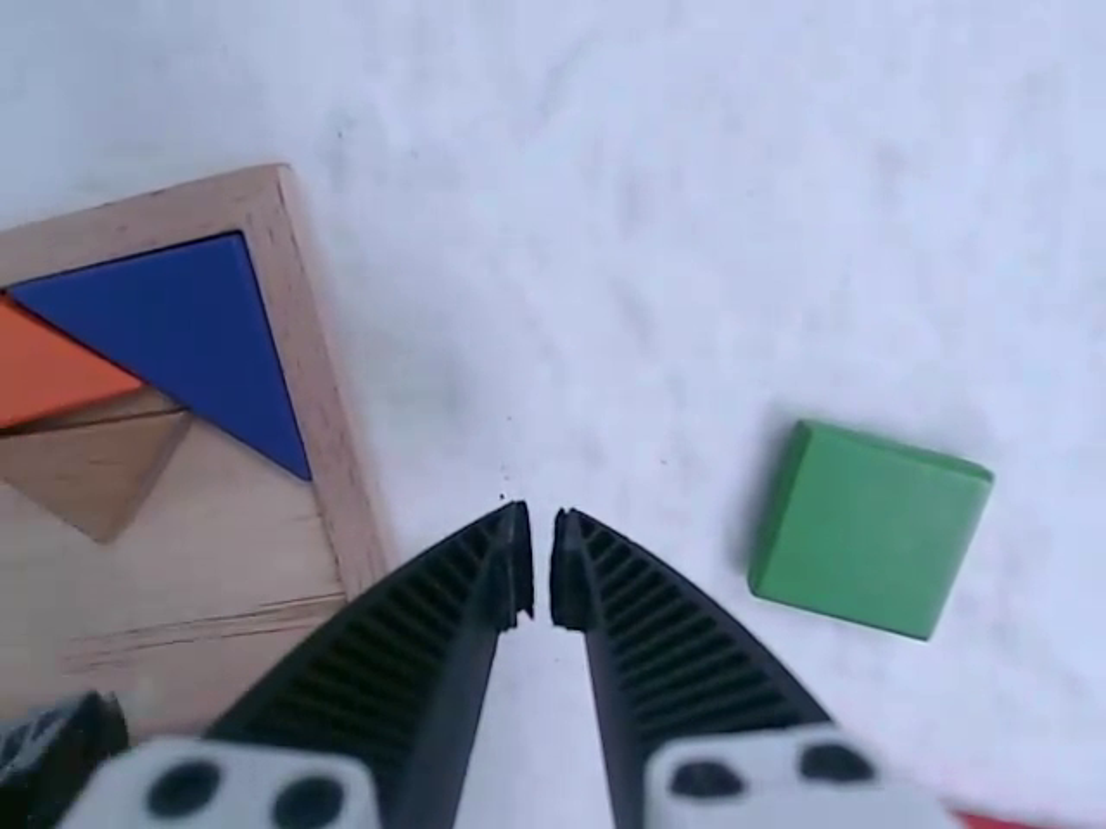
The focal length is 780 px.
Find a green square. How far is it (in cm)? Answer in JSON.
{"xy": [875, 527], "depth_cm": 14.6}
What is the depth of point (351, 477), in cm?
15.0
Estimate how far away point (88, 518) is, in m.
0.162
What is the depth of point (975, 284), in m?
0.143
